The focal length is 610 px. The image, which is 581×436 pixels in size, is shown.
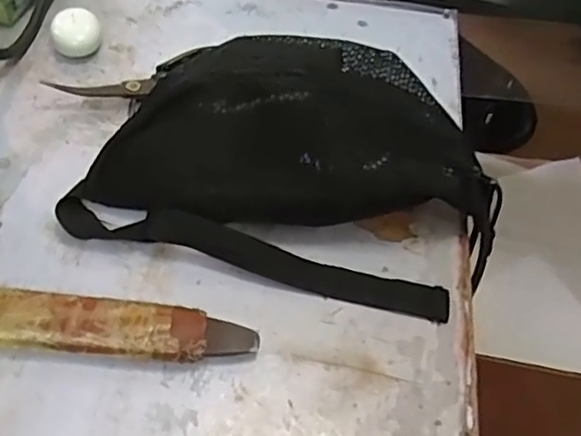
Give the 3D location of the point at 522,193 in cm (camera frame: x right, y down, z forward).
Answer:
(31.9, -3.6, 93.1)

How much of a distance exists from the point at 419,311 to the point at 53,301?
0.757ft

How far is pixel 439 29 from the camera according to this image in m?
0.62

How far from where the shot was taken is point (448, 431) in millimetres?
365

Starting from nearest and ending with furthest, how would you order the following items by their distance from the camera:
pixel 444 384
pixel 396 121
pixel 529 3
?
pixel 444 384 → pixel 396 121 → pixel 529 3

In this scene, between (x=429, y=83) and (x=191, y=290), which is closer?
(x=191, y=290)

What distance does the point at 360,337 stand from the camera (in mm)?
395

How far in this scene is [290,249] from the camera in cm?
42.3

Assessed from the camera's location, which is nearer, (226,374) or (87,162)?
(226,374)

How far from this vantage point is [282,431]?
1.140ft

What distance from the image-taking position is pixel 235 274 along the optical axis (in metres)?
0.41

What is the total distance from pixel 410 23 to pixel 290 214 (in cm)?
30.2

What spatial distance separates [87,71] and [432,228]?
1.041 feet

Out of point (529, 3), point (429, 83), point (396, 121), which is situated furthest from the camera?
point (529, 3)

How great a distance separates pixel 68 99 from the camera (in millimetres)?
493

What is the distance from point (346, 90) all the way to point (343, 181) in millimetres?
62

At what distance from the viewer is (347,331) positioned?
0.40 metres

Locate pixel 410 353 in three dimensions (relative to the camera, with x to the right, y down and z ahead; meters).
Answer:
(0.070, 0.082, 0.392)

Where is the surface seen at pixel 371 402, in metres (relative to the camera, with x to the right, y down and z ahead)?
(0.044, 0.105, 0.366)

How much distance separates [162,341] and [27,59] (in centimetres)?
32.4

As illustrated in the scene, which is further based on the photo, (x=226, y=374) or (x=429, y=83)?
(x=429, y=83)

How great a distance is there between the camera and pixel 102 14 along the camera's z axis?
0.58 metres

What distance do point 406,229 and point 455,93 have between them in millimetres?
159
